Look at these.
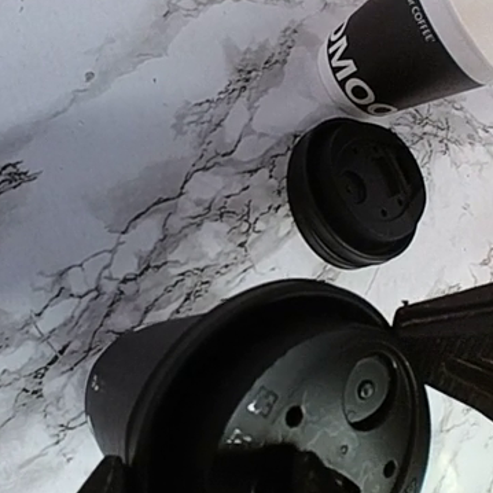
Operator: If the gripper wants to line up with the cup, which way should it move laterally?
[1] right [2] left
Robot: [1]
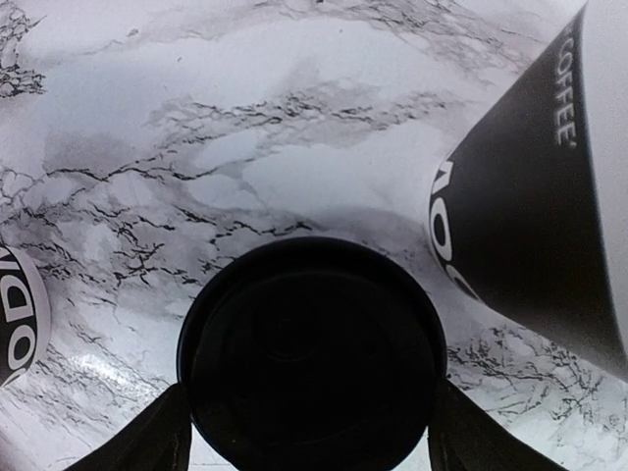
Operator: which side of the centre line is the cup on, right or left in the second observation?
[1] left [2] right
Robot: [1]
